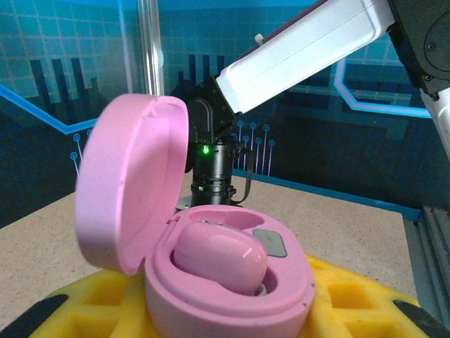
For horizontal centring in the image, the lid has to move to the right.
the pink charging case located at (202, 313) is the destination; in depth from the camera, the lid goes closer
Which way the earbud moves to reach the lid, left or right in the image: left.
